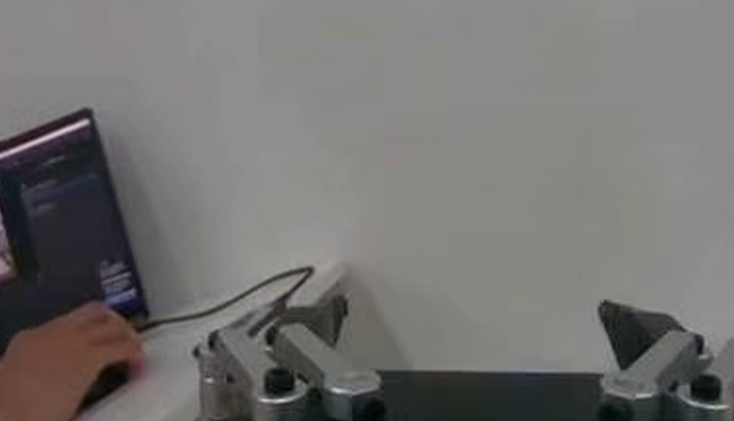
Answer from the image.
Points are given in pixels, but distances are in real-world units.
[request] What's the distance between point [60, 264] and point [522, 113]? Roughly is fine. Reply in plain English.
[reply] Point [60, 264] and point [522, 113] are 55 centimetres apart.
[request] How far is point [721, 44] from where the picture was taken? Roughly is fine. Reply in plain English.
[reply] The distance between the lens and point [721, 44] is 56 centimetres.
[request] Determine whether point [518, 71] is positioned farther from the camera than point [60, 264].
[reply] No
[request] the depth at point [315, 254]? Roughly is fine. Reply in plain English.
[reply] The z-distance from the camera to point [315, 254] is 73 centimetres.
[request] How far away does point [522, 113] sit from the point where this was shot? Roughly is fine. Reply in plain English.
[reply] The camera sees point [522, 113] at a depth of 63 centimetres.
